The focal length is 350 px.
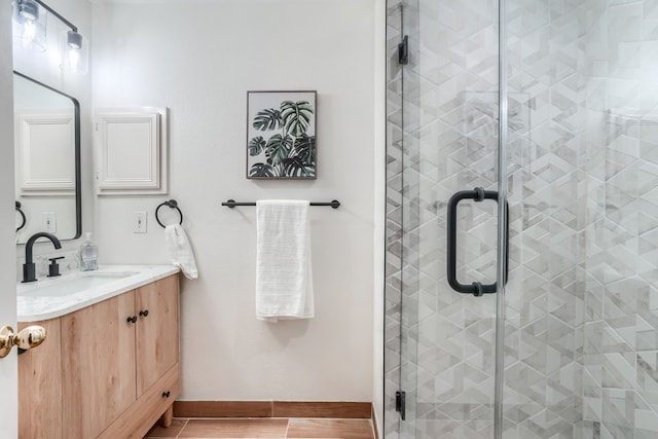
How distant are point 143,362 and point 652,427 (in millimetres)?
1683

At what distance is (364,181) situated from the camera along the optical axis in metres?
1.95

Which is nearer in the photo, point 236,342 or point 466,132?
point 466,132

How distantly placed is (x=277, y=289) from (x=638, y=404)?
4.78 ft

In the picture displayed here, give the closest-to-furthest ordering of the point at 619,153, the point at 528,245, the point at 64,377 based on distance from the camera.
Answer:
the point at 619,153, the point at 528,245, the point at 64,377

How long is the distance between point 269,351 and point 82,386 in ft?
3.14

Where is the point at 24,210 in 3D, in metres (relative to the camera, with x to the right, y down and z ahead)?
(-1.33, -0.04, 1.54)

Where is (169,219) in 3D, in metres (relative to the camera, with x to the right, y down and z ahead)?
(-0.89, 0.00, 1.96)

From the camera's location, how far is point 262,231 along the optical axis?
1.85 meters

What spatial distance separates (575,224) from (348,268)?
4.23ft

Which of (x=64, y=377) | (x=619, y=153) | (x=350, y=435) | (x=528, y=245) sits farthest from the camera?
(x=350, y=435)

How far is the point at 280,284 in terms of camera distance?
1.85m

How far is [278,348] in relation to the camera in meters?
1.96

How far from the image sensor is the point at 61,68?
5.74 ft

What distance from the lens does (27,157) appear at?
5.13 feet

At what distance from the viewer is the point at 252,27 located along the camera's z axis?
194cm

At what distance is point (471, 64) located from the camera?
1.08m

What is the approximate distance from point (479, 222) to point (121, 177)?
1829 mm

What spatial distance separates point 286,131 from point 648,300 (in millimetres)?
1633

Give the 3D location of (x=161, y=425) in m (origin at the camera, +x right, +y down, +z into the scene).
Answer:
(-0.88, 1.09, 1.86)

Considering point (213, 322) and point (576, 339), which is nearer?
point (576, 339)

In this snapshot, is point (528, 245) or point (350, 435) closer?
point (528, 245)

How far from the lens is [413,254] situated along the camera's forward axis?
55.1 inches
